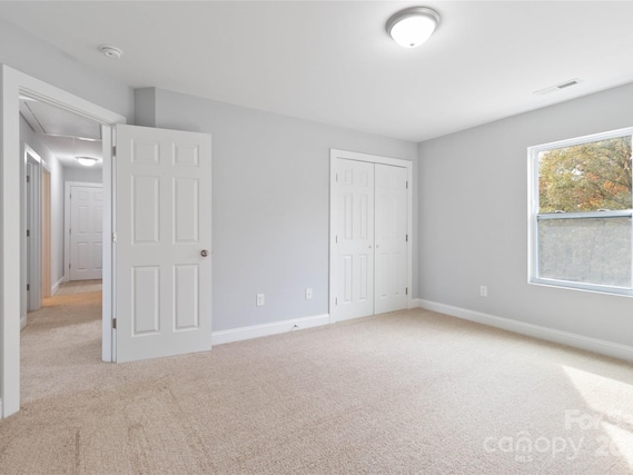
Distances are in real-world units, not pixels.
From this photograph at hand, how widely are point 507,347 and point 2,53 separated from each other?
15.1 feet

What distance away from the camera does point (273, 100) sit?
3464mm

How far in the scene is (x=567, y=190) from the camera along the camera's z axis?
342 centimetres

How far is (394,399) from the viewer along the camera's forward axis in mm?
2291

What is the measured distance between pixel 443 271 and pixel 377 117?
90.9 inches

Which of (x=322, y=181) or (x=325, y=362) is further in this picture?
(x=322, y=181)

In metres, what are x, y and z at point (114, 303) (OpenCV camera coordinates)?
(-1.77, 0.57, 2.98)

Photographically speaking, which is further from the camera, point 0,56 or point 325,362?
point 325,362

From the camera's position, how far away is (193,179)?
10.4ft

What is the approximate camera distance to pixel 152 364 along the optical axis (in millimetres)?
2921

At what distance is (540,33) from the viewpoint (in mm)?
2215

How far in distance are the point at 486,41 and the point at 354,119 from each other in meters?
1.87

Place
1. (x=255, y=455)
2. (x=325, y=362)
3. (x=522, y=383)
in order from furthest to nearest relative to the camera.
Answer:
(x=325, y=362) > (x=522, y=383) > (x=255, y=455)

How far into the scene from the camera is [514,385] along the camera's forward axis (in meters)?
2.49

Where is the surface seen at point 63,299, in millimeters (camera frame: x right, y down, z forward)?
(-4167, 1029, 5658)

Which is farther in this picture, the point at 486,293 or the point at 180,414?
the point at 486,293

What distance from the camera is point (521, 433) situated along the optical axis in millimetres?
1898

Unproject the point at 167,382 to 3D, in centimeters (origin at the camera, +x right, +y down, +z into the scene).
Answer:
(-113, 110, 258)

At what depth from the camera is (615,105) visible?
3.00 meters

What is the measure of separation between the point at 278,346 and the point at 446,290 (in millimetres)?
2571

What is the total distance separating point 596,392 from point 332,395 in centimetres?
191

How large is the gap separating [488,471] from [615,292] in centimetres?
251

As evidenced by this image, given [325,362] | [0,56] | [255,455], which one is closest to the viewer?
[255,455]
